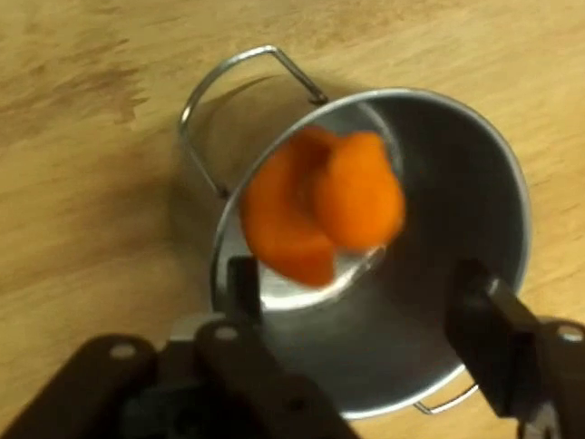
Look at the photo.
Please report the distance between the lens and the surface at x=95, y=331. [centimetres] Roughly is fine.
23

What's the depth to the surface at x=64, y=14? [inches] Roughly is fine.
8

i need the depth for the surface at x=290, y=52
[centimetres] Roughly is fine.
23

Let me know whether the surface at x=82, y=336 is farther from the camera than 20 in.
no

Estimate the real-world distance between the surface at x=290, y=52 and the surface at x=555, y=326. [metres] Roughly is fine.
0.13

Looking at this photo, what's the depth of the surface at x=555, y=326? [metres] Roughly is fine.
0.13

